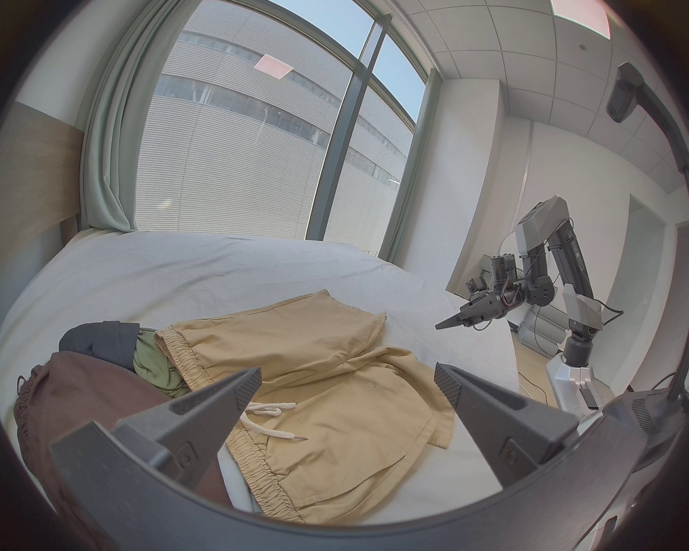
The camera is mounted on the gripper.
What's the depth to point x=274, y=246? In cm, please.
98.7 cm from the camera.

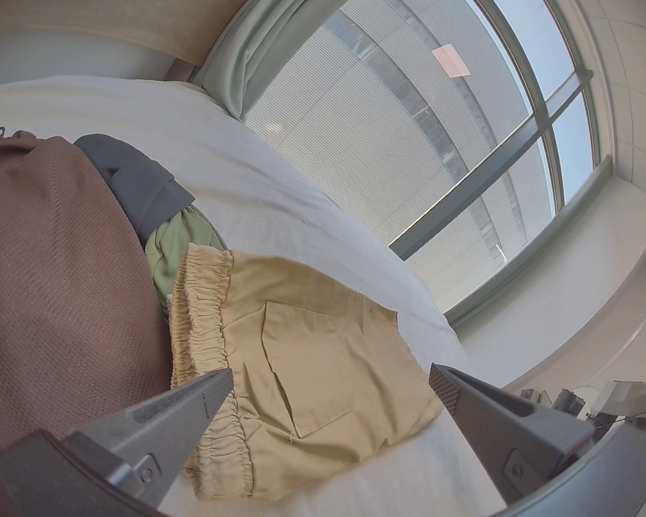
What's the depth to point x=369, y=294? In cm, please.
51.3 cm from the camera.

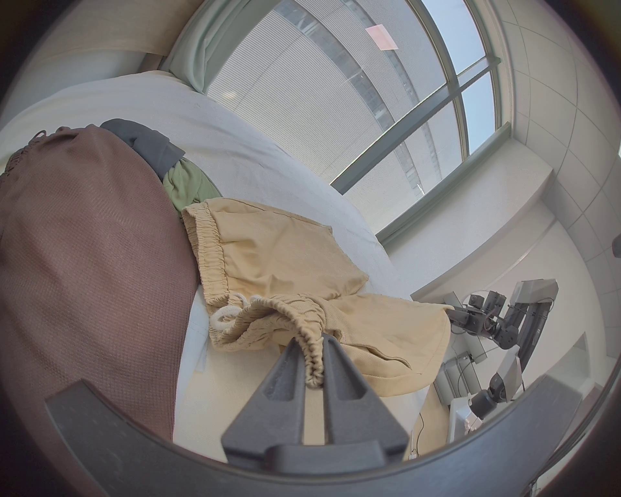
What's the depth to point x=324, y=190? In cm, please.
100.9 cm from the camera.

